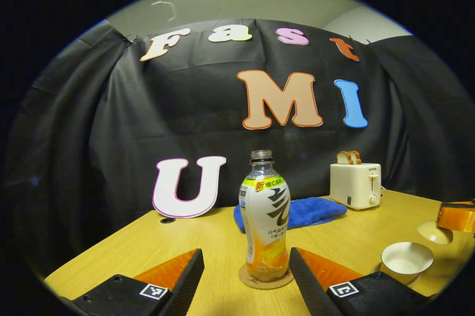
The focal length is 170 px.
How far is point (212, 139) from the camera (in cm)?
66.6
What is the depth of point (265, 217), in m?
0.176
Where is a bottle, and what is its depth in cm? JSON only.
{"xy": [265, 217], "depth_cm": 17.6}
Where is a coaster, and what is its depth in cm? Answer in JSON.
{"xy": [267, 285], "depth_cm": 18.9}
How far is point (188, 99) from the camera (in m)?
0.631
